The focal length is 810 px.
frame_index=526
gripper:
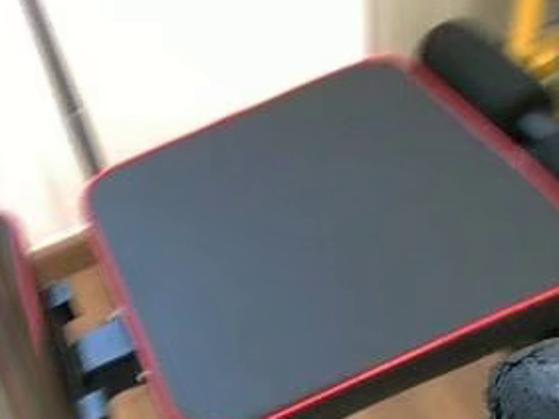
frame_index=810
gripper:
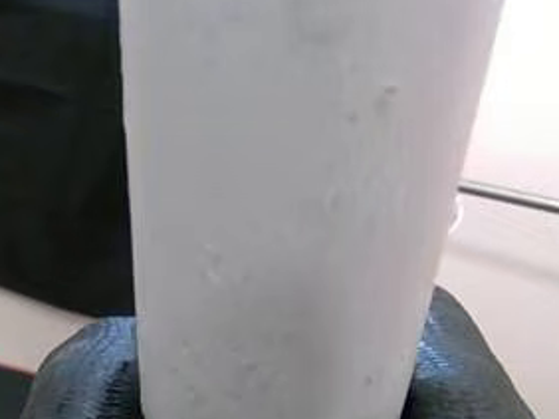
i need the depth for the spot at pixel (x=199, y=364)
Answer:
0.060 metres
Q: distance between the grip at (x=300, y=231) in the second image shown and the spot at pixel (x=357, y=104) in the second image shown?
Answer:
0.010 metres
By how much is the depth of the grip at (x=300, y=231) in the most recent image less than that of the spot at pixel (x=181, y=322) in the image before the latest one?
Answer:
0.422 metres
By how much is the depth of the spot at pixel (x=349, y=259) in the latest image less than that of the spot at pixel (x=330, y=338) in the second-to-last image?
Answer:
0.398 metres
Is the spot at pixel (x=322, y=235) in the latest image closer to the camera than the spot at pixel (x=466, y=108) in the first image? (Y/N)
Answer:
Y
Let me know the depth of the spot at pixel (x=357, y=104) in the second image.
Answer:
0.059 metres
